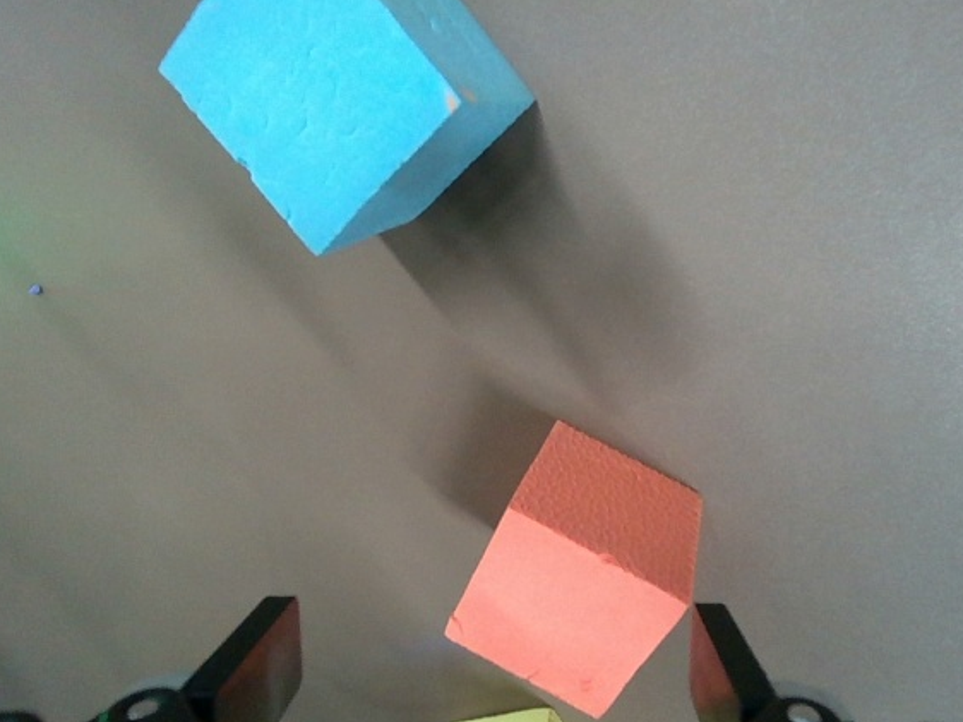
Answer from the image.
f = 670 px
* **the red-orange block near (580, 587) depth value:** 198 mm
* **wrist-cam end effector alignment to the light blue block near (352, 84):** 33 mm to the left, then 133 mm up
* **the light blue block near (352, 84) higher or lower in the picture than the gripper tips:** higher
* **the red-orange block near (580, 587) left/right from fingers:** 23 mm to the right
